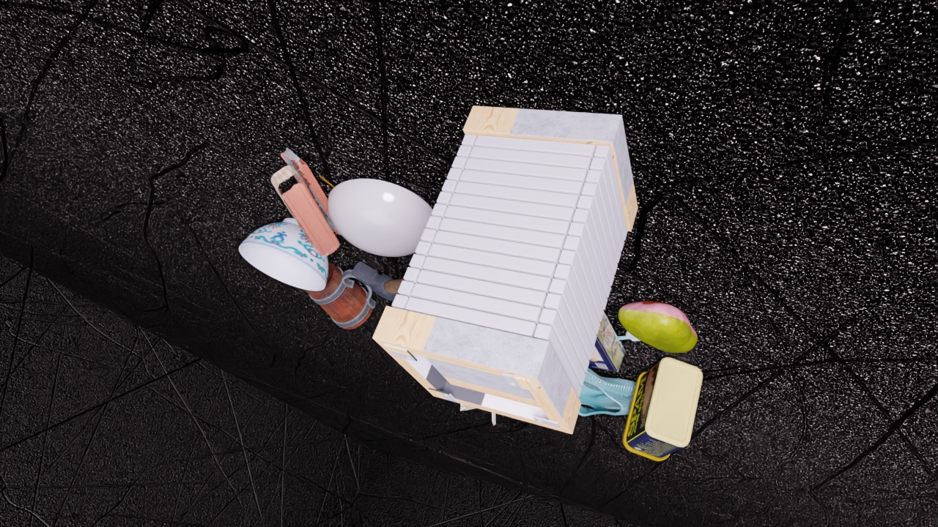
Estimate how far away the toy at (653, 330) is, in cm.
87.4
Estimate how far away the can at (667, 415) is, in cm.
103.6
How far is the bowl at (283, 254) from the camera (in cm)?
106.4
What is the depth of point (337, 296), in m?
1.149
